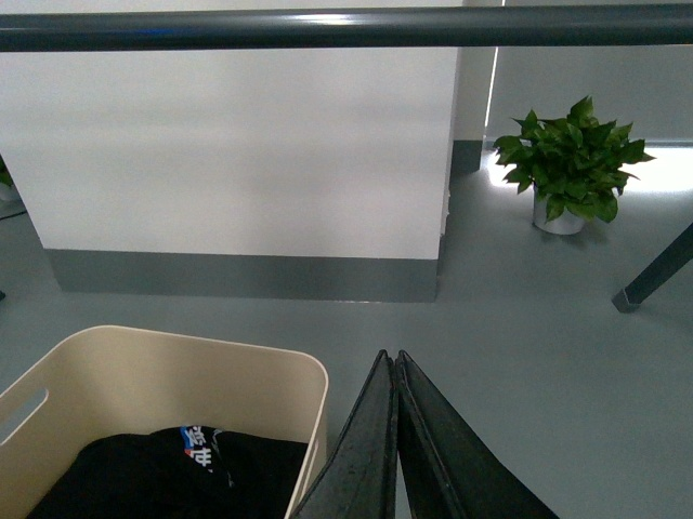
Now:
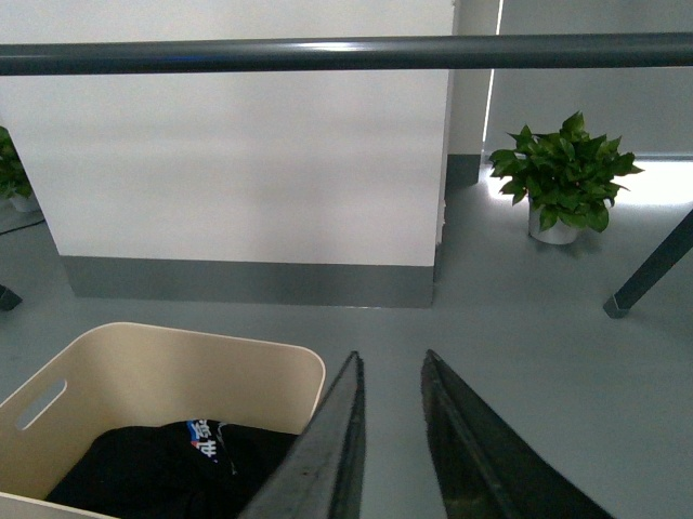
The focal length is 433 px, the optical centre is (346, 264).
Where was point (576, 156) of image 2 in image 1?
[584, 143]
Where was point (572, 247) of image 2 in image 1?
[579, 237]
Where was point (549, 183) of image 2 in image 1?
[556, 171]
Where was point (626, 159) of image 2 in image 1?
[636, 146]
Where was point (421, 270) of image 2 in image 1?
[425, 263]
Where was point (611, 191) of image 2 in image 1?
[620, 180]
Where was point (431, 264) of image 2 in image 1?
[435, 257]
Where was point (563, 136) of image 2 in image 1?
[571, 122]
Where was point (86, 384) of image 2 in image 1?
[69, 391]
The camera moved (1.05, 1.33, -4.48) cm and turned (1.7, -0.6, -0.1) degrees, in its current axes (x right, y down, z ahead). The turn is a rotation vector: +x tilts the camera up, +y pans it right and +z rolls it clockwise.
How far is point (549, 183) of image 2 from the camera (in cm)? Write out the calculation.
Same point in image 1: (556, 171)
Lens distortion: small
With the camera's turn undone = (556, 171) rotated by (-1.7, 0.6, 0.1) degrees = (561, 184)
Disparity in x = 561 - 549 = 12 px
Pixels from centre = 561 - 346 = 215 px
Depth = (focal length * move right - pixels from centre * move ahead) / disparity = (433 * 1.05 - 215 * (-4.48)) / 12 = (454.65 - (-963.2)) / 12 = 1417.85 / 12 = 118.2 cm
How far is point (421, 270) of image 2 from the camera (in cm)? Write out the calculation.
Same point in image 1: (425, 263)
Lens distortion: small
With the camera's turn undone = (425, 263) rotated by (-1.7, 0.6, 0.1) degrees = (430, 276)
Disparity in x = 430 - 421 = 9 px, too small to triangulate
Depth by eye ≈ 97.4 cm
